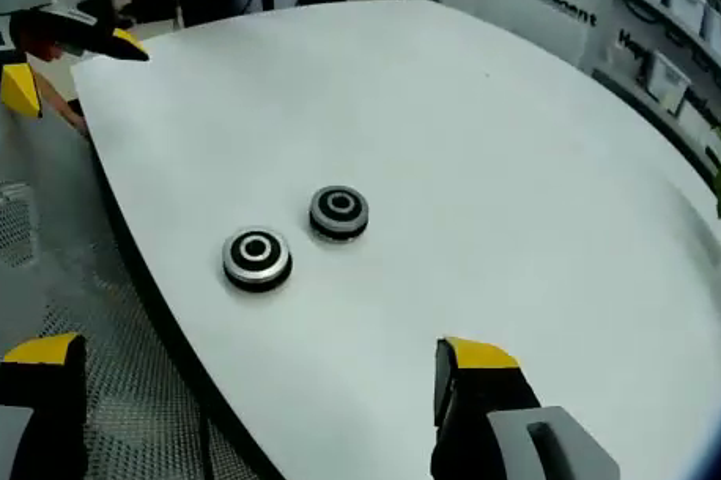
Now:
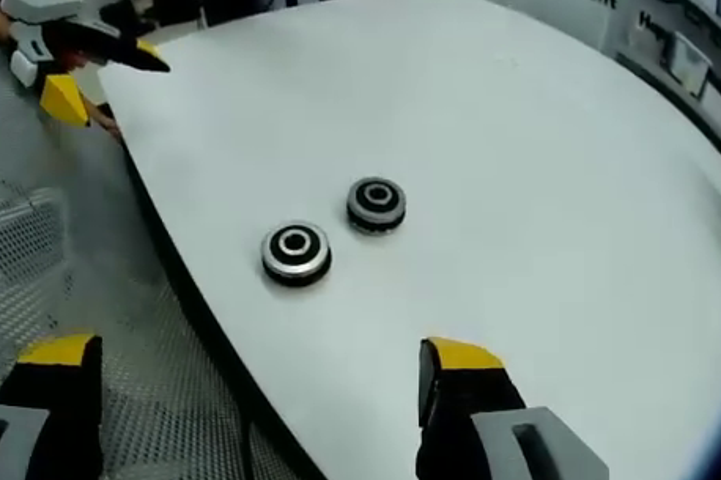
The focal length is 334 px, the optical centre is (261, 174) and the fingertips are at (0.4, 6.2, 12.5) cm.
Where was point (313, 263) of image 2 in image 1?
[273, 269]
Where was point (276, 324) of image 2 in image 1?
[237, 329]
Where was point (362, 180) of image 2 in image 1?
[326, 188]
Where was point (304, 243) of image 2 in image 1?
[265, 249]
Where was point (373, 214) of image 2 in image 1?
[336, 223]
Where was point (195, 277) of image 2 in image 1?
[156, 278]
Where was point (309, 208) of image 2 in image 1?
[271, 214]
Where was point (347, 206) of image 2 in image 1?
[309, 214]
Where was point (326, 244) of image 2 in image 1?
[287, 251]
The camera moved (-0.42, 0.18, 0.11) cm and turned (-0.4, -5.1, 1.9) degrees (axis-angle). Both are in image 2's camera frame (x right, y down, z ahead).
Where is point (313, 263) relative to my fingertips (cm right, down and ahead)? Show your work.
Match in image 1: (273, 269)
Lens distortion: small
Corrected for the turn = (273, 269) rotated by (0.4, 5.1, -1.9) degrees = (306, 266)
Disparity in x = 306 − 313 = -7 px, too small to triangulate
Estimated depth ≈ 19.1 cm
Right of the camera ≈ 3.1 cm
Down from the camera ≈ 5.2 cm
Offset = (right, down, depth) − fingertips = (3.1, 5.2, 19.1) − (0.4, 6.2, 12.5) = (2.7, -1.0, 6.6) cm
Is that point where the fingertips would close? no
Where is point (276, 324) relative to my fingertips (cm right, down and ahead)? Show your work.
Match in image 1: (237, 329)
Lens distortion: small
Corrected for the turn = (237, 329) rotated by (0.4, 5.1, -1.9) degrees = (272, 326)
Disparity in x = 272 − 276 = -4 px, too small to triangulate
Estimated depth ≈ 18.2 cm
Right of the camera ≈ 0.9 cm
Down from the camera ≈ 8.8 cm
Offset = (right, down, depth) − fingertips = (0.9, 8.8, 18.2) − (0.4, 6.2, 12.5) = (0.5, 2.6, 5.7) cm
Is that point where the fingertips would close? no
